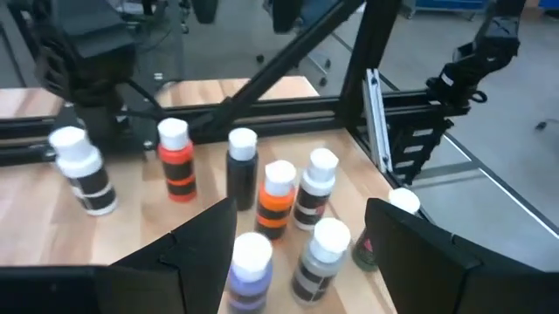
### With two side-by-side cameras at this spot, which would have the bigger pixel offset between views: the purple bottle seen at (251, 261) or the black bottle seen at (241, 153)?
the purple bottle

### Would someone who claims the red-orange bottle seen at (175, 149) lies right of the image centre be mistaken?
yes

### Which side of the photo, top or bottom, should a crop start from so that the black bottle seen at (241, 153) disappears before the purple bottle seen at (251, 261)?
top

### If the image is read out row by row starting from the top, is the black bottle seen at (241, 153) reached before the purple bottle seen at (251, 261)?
yes

